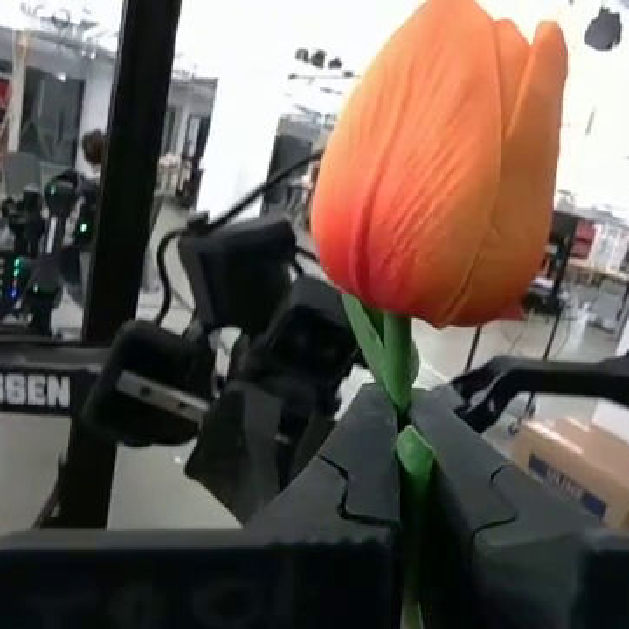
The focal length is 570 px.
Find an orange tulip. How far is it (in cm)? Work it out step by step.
Position in the image: (444, 158)
Edges: (332, 133), (554, 188)
Size in the image = √((554 - 332)² + (188 - 133)²) = 229 px
Real size ≈ 3.5 cm
Depth = focal length · real size / size in the image = 570 · 3.5 / 229 = 8.7 cm
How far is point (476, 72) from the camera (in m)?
0.08
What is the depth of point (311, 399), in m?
0.32
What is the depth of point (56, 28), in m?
3.87
